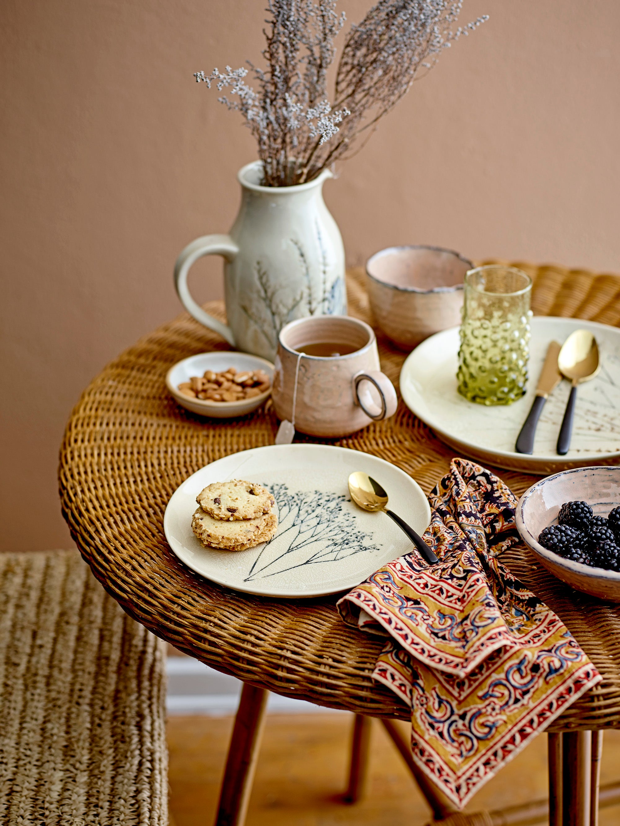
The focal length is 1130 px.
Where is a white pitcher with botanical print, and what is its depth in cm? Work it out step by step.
Location: (272, 263)
Opposite edges: (232, 344), (323, 169)
Span in pixels = sqrt((323 - 232)**2 + (344 - 169)**2) = 197 px
Real span ~ 18.2 cm
Distance from the camera = focal length * real span / span in pixels = 1130 * 18.2 / 197 = 104.4 cm
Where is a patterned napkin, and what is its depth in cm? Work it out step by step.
Location: (470, 639)
Opposite edges: (452, 461), (487, 778)
Span in pixels = sqrt((487 - 452)**2 + (778 - 461)**2) = 319 px
Real span ~ 21.2 cm
Distance from the camera = focal length * real span / span in pixels = 1130 * 21.2 / 319 = 75.1 cm
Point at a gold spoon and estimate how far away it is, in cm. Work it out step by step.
Location: (575, 372)
Opposite edges: (562, 455), (584, 329)
Span in pixels = sqrt((584 - 562)**2 + (455 - 329)**2) = 128 px
Real span ~ 11.7 cm
Distance from the camera = focal length * real span / span in pixels = 1130 * 11.7 / 128 = 103.3 cm
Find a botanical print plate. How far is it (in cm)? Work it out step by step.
Location: (305, 521)
Opposite edges: (166, 533), (429, 511)
Span in pixels = sqrt((429 - 166)**2 + (533 - 511)**2) = 264 px
Real span ~ 20.4 cm
Distance from the camera = focal length * real span / span in pixels = 1130 * 20.4 / 264 = 87.3 cm
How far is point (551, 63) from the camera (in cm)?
128.6
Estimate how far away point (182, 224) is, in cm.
134.6
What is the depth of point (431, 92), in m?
1.292
